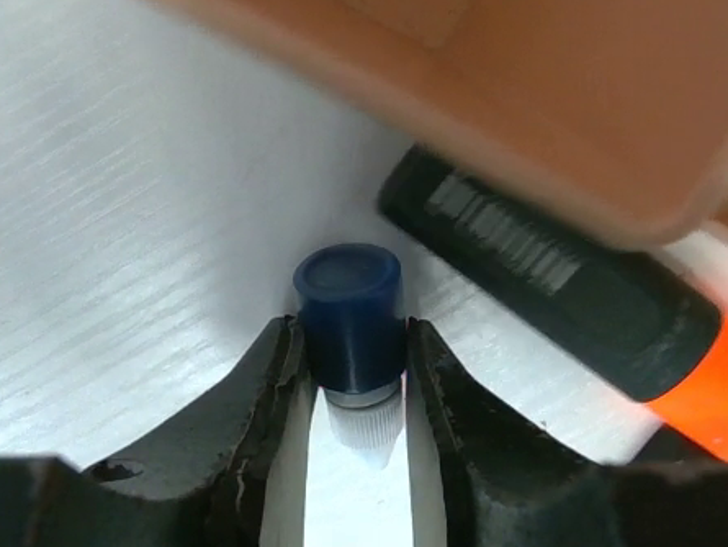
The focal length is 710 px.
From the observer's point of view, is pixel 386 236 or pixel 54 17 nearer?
pixel 54 17

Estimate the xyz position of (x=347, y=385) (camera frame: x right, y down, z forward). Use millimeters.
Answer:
(-3, 21, 136)

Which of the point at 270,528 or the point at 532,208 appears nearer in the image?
the point at 270,528

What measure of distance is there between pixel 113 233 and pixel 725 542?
0.412 feet

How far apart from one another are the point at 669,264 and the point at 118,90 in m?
0.116

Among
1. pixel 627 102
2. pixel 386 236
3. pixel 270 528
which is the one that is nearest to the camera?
pixel 627 102

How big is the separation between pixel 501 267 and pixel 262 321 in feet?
0.166

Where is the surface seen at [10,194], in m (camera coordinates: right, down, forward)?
(-0.066, -0.015, 0.132)

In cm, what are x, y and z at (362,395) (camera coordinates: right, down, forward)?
(0.0, 2.3, 13.8)

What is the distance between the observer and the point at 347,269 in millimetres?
134

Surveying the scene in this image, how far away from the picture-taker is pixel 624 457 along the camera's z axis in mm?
174

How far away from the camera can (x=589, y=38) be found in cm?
7.6

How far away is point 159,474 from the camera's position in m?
0.071

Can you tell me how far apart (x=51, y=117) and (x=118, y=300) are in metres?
0.038

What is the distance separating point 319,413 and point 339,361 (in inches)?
1.23

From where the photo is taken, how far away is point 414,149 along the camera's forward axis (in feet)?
0.427

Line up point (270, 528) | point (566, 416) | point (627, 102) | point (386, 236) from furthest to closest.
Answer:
point (566, 416)
point (386, 236)
point (270, 528)
point (627, 102)

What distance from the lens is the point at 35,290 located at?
141 millimetres

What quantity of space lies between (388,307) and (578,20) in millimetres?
64

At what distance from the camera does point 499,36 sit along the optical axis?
4.01 inches

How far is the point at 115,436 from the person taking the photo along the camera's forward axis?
15.7 centimetres

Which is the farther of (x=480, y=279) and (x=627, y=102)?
(x=480, y=279)

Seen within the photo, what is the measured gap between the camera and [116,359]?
14.9 centimetres
